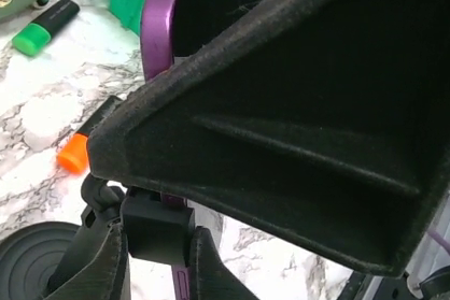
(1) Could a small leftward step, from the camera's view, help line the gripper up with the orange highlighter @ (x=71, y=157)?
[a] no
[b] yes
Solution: b
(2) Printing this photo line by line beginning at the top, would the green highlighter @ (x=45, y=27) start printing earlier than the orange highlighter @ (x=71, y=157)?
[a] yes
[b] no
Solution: a
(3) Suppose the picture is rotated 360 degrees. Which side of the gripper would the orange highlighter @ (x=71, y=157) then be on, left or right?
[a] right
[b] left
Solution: b
